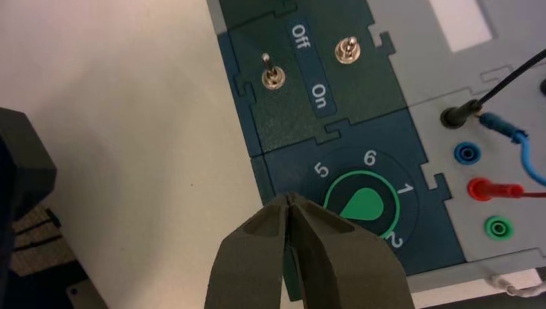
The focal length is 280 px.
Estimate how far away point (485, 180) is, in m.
0.157
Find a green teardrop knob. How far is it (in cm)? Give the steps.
Location: (362, 205)
Endpoints: (351, 198), (379, 217)
Span in the image = sqrt((379 - 351)^2 + (217 - 198)^2) = 34 px
Actual span: about 1.8 cm
Depth = focal length * actual span / span in the image = 280 * 1.8 / 34 = 14.8 cm
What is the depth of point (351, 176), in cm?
16.0
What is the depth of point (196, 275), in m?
0.280
